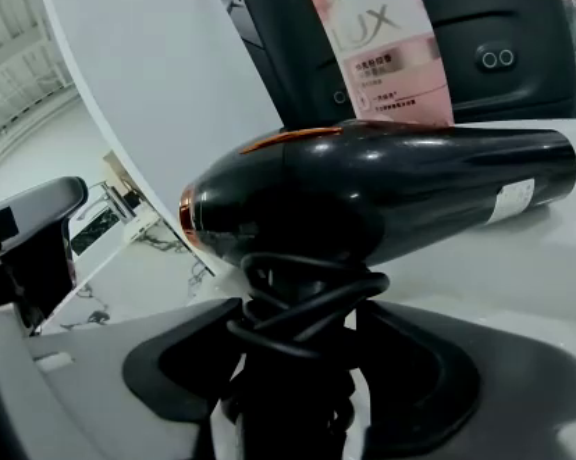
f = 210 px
Estimate the real-world distance between the spot at pixel x=237, y=9 and the spot at pixel x=374, y=249. I need it in cm. Round it. Answer: 86 centimeters.
Estimate how far the spot at pixel x=480, y=171 lies from the spot at pixel x=245, y=52 in the physical scene. I need it in cm. Round it. Answer: 36 centimeters.
i need the depth for the spot at pixel x=139, y=154
I need it in cm. Round it. Answer: 21 centimeters.
How far off is the spot at pixel x=258, y=275 from whoever took this picture (cm)? Round it. Answer: 11 centimeters.
